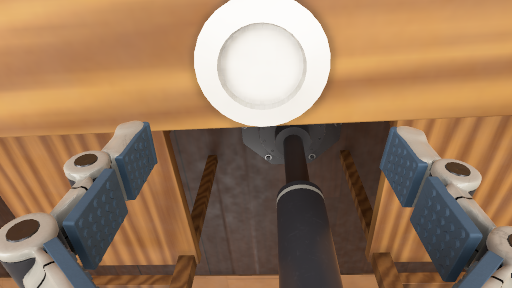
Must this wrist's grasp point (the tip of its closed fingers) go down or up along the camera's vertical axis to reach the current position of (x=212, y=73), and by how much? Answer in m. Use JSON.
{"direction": "up", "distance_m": 0.054}

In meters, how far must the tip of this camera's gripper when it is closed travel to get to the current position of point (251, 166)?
1.099

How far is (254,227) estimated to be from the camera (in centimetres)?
143.5

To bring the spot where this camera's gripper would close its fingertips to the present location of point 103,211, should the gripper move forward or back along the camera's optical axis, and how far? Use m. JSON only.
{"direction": "back", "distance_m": 0.041}

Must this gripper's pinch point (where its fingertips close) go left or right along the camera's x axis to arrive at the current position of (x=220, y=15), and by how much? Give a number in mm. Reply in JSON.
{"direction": "left", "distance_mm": 30}

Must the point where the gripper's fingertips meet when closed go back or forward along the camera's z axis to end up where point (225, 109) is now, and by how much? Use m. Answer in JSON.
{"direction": "forward", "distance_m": 0.111}

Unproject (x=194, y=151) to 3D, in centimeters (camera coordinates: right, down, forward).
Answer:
(-24.5, 3.0, 120.3)

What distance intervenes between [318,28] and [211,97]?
9.7cm

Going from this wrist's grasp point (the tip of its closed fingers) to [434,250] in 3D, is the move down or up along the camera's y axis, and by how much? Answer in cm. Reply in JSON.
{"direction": "down", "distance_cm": 3.4}

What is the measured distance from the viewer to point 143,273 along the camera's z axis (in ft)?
5.488

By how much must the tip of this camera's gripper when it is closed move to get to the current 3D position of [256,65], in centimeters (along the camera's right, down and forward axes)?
(-0.5, -6.0, 9.2)

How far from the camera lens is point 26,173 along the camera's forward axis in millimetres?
682

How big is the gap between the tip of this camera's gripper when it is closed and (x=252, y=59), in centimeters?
11.1

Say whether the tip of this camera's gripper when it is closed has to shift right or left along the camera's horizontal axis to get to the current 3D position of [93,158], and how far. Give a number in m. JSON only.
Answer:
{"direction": "left", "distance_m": 0.064}

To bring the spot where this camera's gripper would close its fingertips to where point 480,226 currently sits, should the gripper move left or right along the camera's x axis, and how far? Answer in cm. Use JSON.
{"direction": "right", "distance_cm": 6.0}

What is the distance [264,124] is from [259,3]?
9.5 cm

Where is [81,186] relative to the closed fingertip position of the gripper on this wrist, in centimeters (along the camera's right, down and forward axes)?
(-6.2, 1.4, -4.2)

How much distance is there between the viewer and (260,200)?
133.7 centimetres

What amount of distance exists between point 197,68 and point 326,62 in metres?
0.098

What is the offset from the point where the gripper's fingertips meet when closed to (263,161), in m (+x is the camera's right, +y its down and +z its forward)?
(0.025, 0.071, 1.079)
